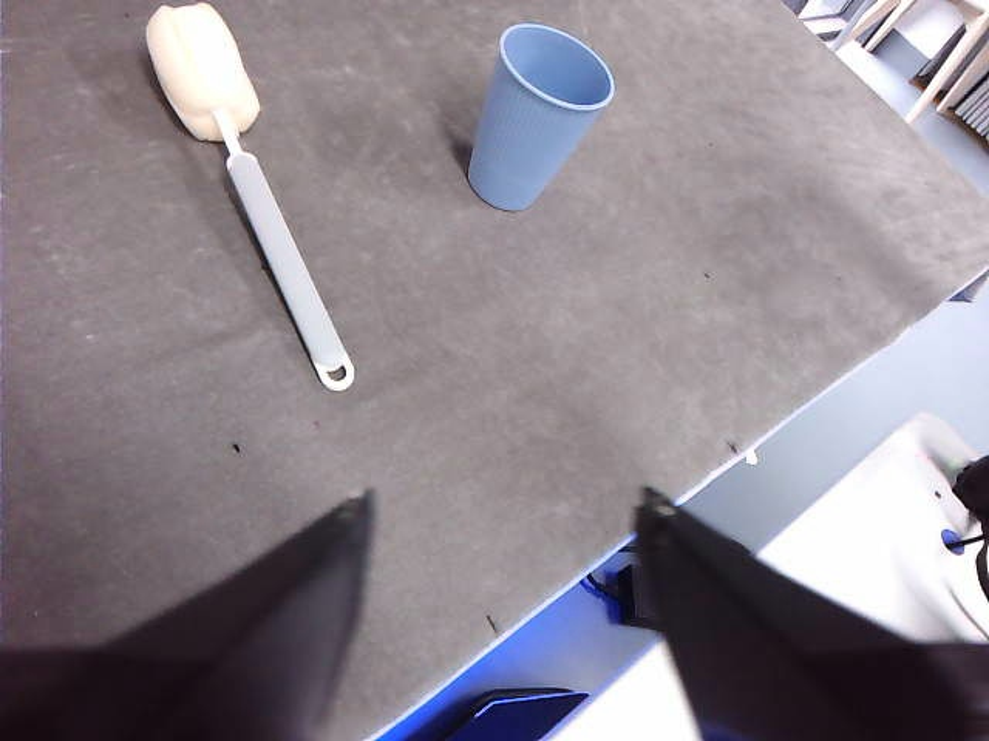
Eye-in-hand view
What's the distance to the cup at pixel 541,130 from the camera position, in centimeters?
46 cm
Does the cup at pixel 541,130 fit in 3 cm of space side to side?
nope
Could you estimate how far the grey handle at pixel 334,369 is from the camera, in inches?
16 in
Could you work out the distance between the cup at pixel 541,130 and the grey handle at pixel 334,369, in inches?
8 in
